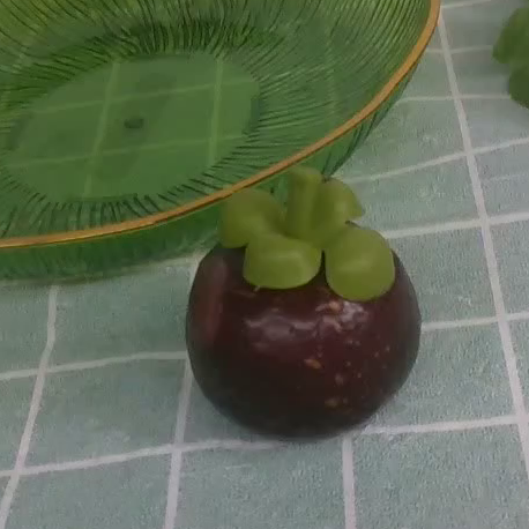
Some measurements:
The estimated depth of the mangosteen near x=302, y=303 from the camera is 25.4 centimetres.
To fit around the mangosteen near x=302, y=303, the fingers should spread 5.9 centimetres.
